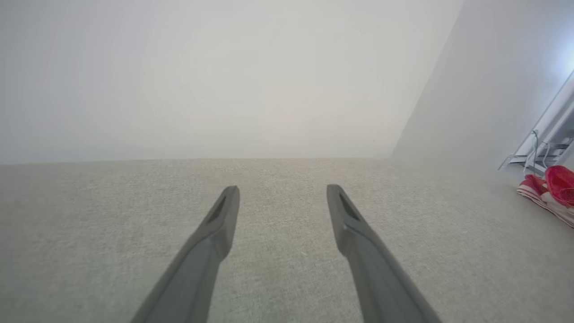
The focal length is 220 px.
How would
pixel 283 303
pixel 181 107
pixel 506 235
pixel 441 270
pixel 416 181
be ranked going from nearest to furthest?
pixel 283 303
pixel 441 270
pixel 506 235
pixel 416 181
pixel 181 107

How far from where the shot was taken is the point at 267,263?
0.168 metres

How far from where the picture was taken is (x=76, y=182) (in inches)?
8.88

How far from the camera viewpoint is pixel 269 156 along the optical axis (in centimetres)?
55.5

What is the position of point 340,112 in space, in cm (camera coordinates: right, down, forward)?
(13.8, -10.7, 57.0)

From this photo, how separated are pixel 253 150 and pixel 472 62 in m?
0.671

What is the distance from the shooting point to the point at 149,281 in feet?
0.473

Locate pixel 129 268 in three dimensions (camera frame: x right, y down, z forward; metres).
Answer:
(-0.111, 0.081, 0.150)

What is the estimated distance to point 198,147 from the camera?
18.82 inches

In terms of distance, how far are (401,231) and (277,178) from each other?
147 millimetres

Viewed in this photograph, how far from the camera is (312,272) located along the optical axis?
0.167 meters

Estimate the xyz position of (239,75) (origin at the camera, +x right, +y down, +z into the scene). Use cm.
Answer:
(-9.4, -15.6, 43.5)

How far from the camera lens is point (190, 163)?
0.928 feet

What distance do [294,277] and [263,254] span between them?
3.0cm

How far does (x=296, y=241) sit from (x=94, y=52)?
420mm

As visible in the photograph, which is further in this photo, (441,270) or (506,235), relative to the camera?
(506,235)

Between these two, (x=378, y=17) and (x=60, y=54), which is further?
(x=378, y=17)

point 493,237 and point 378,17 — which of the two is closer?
point 493,237

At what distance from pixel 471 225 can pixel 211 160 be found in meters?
0.330

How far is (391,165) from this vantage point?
0.361m

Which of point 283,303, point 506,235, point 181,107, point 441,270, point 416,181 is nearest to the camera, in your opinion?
point 283,303

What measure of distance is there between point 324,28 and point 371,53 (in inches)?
5.54

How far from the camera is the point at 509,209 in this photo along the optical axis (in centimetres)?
30.2
